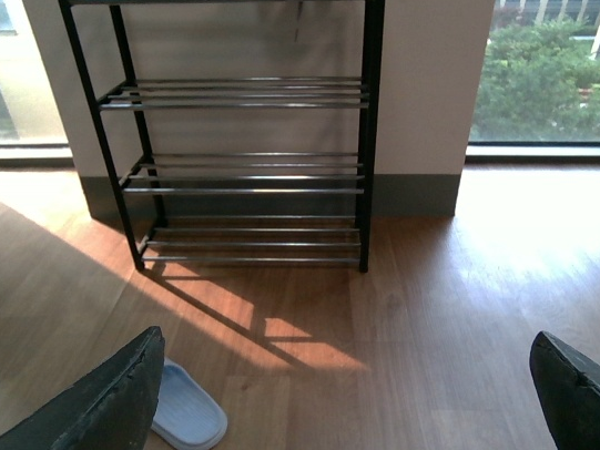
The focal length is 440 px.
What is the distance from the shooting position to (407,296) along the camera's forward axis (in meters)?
0.882

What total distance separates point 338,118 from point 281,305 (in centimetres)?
47.3

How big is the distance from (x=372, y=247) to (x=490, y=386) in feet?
1.377

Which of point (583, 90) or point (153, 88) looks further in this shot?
point (583, 90)

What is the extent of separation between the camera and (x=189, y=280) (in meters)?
0.939

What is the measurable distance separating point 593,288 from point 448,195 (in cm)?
39.9

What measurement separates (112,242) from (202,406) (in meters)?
0.553

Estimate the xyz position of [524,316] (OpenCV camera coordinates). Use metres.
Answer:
(0.428, 0.175, 0.822)

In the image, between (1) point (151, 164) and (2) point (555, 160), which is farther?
(2) point (555, 160)

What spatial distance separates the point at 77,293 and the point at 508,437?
83.3 cm

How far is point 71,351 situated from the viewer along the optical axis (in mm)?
779

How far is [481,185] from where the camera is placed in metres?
1.304

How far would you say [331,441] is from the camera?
62.8cm

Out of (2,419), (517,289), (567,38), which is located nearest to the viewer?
(2,419)

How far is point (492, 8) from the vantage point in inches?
35.59

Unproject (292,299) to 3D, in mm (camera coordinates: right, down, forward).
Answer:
(-15, 151, 884)

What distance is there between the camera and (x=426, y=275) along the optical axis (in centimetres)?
94.0

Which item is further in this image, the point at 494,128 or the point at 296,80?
the point at 494,128

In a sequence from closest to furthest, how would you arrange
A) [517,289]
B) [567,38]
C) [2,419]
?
[2,419], [517,289], [567,38]

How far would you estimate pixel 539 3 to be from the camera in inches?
49.19

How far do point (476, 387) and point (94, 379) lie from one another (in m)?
0.734

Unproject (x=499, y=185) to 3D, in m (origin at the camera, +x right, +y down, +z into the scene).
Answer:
(0.596, -0.117, 1.302)

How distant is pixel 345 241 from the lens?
1053 mm
